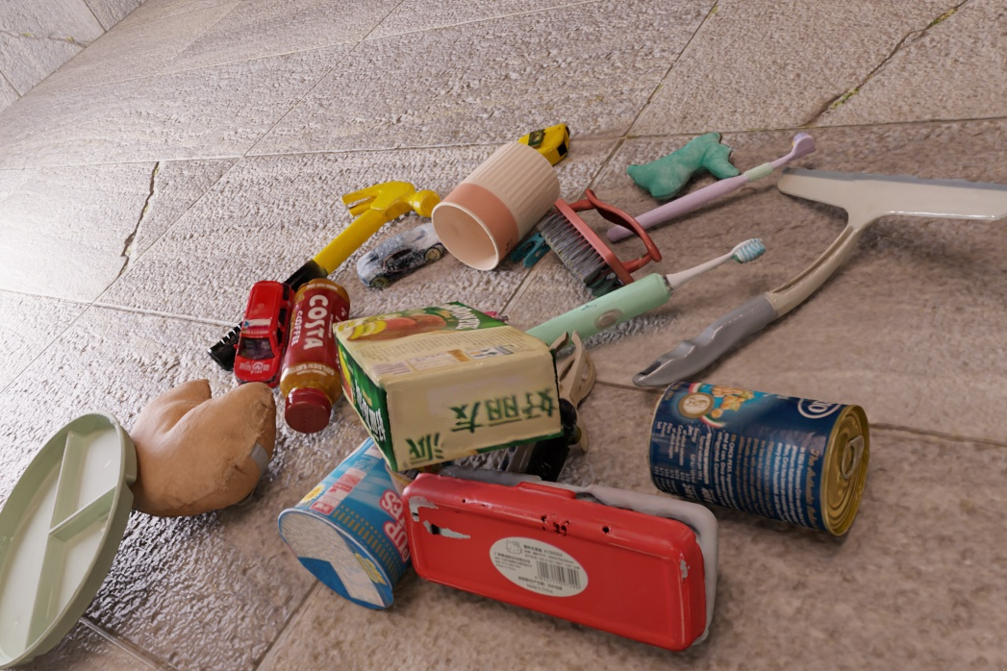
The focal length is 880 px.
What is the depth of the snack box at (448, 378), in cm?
64.5
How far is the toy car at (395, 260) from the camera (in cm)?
92.8
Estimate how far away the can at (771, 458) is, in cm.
53.7
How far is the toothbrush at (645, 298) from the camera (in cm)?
70.4
